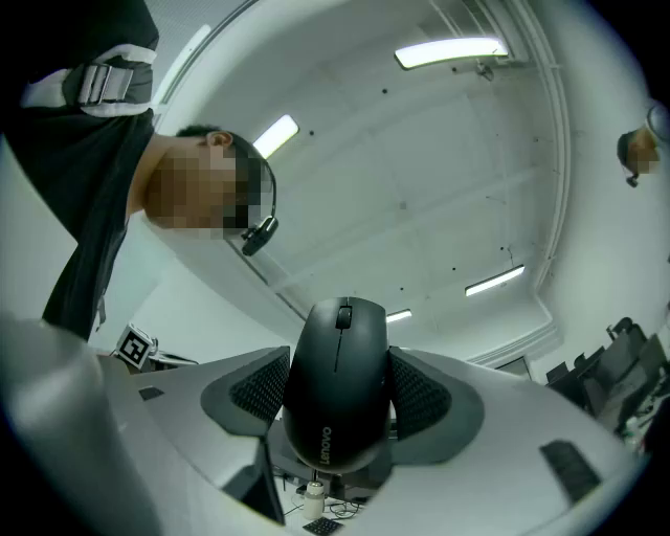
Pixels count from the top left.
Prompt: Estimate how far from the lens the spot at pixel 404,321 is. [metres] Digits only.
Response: 3.89

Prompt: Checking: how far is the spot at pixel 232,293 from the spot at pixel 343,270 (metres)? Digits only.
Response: 2.01

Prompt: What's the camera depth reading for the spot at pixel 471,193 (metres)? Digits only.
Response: 1.71

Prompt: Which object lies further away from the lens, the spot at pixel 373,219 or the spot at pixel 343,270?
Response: spot at pixel 343,270

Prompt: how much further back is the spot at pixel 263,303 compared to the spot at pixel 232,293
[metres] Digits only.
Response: 0.52

